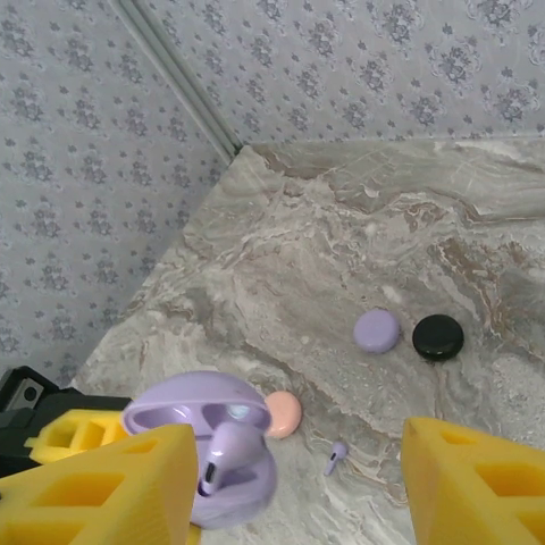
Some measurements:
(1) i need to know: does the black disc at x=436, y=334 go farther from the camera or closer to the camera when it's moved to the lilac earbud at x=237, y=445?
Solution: closer
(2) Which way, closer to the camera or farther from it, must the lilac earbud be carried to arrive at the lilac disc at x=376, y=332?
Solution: farther
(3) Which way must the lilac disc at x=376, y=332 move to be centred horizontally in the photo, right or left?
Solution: left
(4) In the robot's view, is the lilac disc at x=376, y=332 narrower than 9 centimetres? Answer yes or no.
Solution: yes
